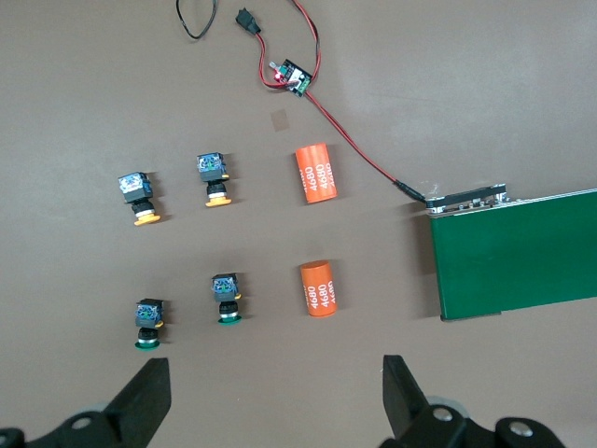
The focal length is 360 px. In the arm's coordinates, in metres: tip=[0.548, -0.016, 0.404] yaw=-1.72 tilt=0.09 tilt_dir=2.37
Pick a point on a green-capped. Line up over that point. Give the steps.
Green-capped: at (226, 296)
Where the gripper would land: (308, 225)
Error right in the picture: about -0.129 m
Error up in the picture: about -0.104 m
Picture right, in the arm's axes = (cos(yaw), sin(yaw)) = (cos(-1.72), sin(-1.72)) = (-0.149, -0.989)
Picture up, in the arm's axes = (-sin(yaw), cos(yaw)) = (0.989, -0.149)
Move = error right * picture right + error up * picture up = -0.129 * (-0.149, -0.989) + (-0.104) * (0.989, -0.149) = (-0.084, 0.143) m
Target = tip + move = (0.548, -0.016) + (-0.084, 0.143) = (0.464, 0.127) m
Length of the move = sqrt((-0.084)^2 + 0.143^2) = 0.166 m
Lined up before the move (within 0.02 m)? 0.166 >= 0.02, so no
